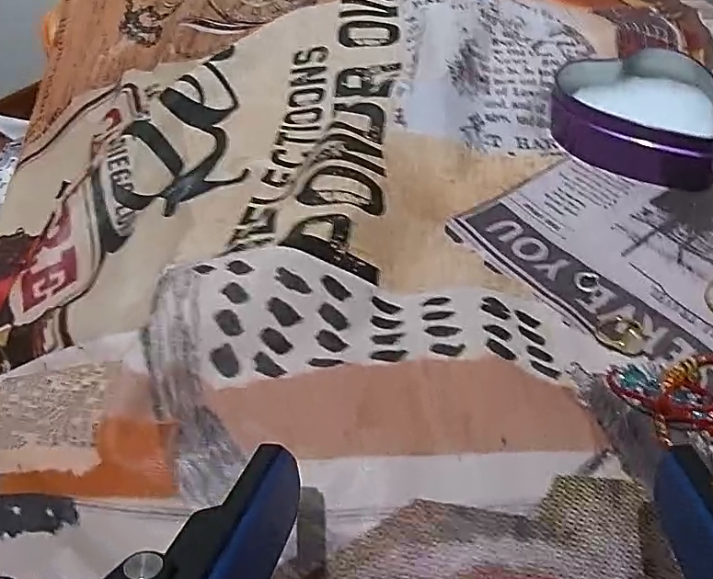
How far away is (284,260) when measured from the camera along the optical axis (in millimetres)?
196

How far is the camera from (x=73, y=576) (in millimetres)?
139

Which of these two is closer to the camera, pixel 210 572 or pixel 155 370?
pixel 210 572

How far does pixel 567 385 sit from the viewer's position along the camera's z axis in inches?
6.68

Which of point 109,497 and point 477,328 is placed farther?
point 477,328

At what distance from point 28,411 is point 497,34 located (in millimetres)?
341

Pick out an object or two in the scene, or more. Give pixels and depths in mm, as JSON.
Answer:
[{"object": "newspaper-print blanket", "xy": [309, 193], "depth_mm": 229}]

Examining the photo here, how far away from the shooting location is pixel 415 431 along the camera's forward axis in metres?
0.15

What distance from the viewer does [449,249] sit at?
0.24m

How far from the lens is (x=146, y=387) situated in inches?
6.18

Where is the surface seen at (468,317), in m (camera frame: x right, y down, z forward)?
(0.039, 0.010, 0.193)

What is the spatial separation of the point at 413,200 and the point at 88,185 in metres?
0.19

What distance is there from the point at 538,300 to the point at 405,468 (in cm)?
10.6

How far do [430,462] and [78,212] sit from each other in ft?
0.81

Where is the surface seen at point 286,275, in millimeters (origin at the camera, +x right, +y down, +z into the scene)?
(-24, -5, 193)

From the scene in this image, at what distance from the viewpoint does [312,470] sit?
139mm

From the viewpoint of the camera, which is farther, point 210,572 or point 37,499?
point 37,499

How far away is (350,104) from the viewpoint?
0.32 m
